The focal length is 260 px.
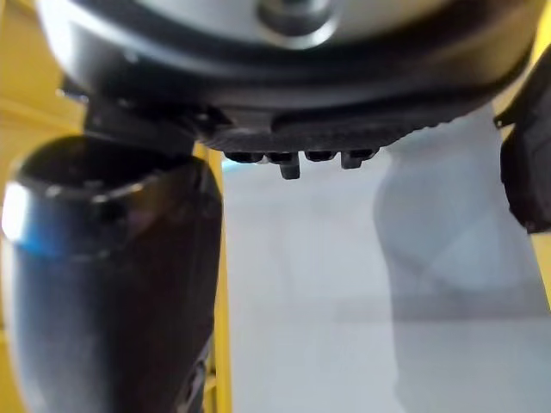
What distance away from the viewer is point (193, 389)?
0.07m

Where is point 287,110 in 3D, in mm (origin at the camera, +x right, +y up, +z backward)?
(1, 22, -56)

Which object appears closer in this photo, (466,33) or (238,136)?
(466,33)

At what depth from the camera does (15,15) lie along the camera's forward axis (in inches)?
4.46

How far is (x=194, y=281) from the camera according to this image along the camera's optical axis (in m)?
0.07

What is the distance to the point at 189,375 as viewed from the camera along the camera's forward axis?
68mm

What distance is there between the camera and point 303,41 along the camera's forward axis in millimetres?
48

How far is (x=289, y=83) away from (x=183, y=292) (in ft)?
0.17

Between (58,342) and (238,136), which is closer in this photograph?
(58,342)

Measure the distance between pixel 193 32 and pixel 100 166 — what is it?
0.03 meters

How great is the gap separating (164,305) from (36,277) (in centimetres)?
2.2

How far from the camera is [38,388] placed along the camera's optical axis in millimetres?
46

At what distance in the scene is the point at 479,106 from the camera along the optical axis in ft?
0.20

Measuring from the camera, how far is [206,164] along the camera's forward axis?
0.220ft

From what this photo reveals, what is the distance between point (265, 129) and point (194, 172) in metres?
0.02

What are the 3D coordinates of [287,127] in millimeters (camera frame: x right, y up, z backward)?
(2, 20, -62)

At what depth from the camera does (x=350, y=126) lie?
62 millimetres

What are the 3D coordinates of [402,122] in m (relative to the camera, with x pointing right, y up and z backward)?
(0.028, 0.021, -0.061)

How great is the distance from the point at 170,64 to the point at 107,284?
41 mm

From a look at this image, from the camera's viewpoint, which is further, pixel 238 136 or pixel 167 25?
pixel 238 136

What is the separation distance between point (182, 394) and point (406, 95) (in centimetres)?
8.8
